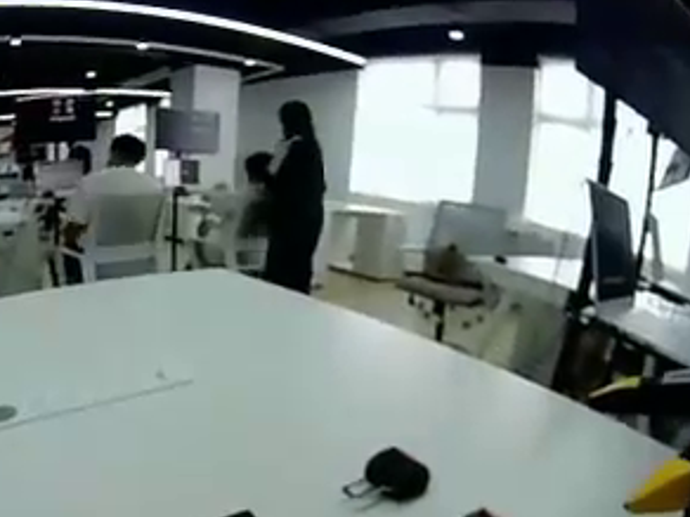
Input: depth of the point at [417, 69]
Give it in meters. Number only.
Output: 5.097
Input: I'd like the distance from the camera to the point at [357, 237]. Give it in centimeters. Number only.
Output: 447.4
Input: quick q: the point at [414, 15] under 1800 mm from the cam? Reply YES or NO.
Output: NO
